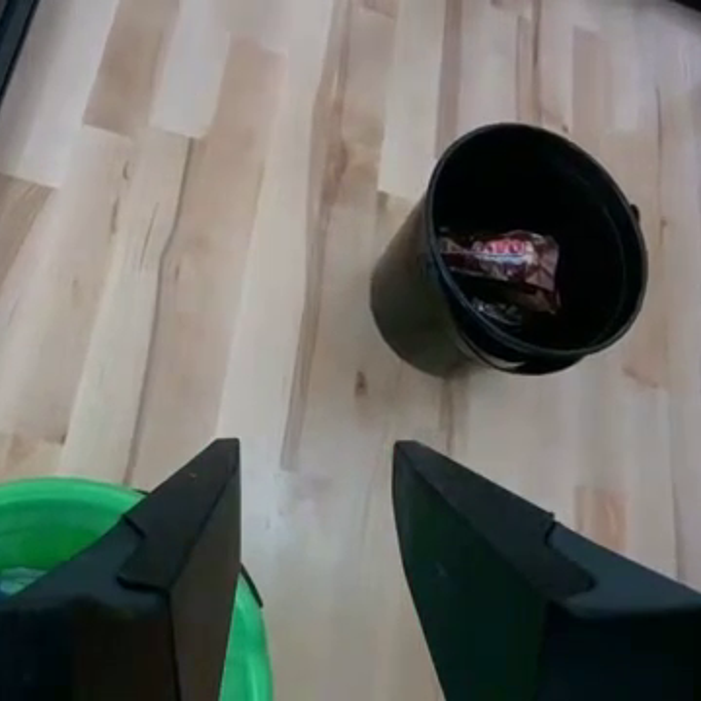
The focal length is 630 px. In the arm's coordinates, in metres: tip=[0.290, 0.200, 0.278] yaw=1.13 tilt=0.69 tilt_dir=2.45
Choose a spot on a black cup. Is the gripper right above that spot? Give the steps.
Black cup: pixel (515, 182)
Going straight down, the gripper lands at: (184, 536)
Offset right in the image ≈ 0.202 m
Offset up in the image ≈ 0.223 m
Image right, in the arm's axes = (cos(yaw), sin(yaw)) = (cos(1.13), sin(1.13)) = (0.427, 0.904)
Image up, in the arm's axes = (-sin(yaw), cos(yaw)) = (-0.904, 0.427)
Move = offset right × image right + offset up × image up = 0.202 × (0.427, 0.904) + 0.223 × (-0.904, 0.427) = (-0.115, 0.278) m
New position = tip + move = (0.290, 0.200) + (-0.115, 0.278) = (0.175, 0.478) m
Length of the move = √((-0.115)² + 0.278²) = 0.301 m
Lined up (within 0.02 m)? 0.301 ≥ 0.02, so no
